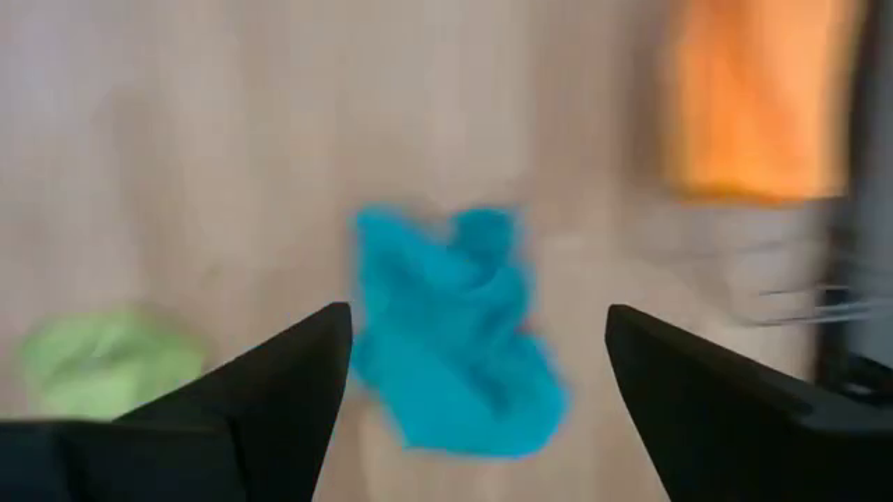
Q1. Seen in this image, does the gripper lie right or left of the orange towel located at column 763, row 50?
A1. left

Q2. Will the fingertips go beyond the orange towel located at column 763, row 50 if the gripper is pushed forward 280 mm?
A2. yes

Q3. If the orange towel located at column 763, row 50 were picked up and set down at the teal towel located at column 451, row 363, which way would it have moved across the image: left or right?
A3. left

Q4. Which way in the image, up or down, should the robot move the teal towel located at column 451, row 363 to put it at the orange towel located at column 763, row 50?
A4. up

